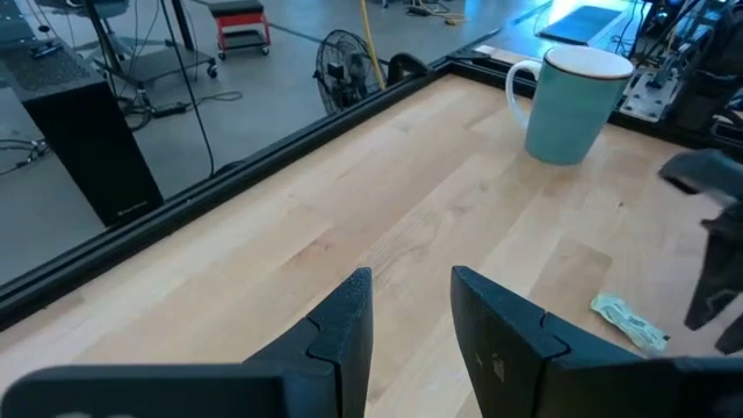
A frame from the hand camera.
1. Is the teal mug rightward of where the gripper currently is?
Yep.
2. how far forward along the approach axis is the teal mug relative to the finger tips
0.338 m.
3. Vertically, in the tool's frame, how far is it from the tool tip's line to the teal mug?
0.029 m up.
